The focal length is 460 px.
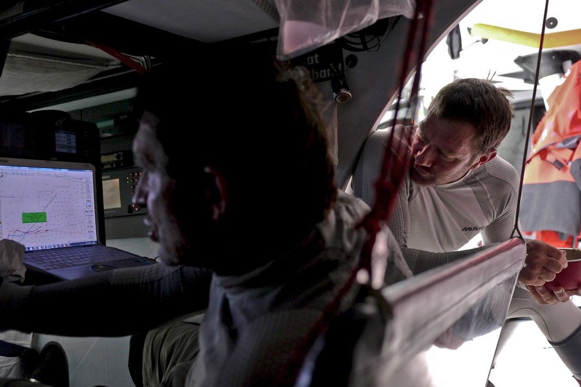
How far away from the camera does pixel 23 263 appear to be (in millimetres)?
1229

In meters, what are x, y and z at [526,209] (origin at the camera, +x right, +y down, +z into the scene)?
(1.31, 0.09, 2.57)

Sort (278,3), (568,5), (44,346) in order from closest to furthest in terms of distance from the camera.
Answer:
1. (278,3)
2. (44,346)
3. (568,5)

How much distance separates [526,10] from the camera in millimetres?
2473

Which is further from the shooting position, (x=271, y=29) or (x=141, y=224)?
(x=141, y=224)

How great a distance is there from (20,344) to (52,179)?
79cm

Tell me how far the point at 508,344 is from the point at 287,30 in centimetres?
168

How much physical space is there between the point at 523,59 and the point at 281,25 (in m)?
2.47

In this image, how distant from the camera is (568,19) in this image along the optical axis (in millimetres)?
2471

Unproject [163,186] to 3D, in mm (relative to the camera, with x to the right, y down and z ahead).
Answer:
(-171, -10, 620)

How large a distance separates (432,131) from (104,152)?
59.6 inches

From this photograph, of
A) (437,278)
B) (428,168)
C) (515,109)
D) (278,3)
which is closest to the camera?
(437,278)

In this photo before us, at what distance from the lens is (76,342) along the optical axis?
2082 millimetres

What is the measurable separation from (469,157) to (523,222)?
4.56 feet

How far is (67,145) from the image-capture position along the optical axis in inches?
64.4

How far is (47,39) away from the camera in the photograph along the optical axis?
153cm

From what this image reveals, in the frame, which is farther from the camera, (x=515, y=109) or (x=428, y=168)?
(x=515, y=109)

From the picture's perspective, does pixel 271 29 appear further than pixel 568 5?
No

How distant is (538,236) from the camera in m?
2.55

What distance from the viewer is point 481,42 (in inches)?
104

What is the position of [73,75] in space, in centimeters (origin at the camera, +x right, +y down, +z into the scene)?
(-89, -48, 188)

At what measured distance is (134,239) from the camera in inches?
85.8

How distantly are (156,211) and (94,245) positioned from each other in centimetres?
111
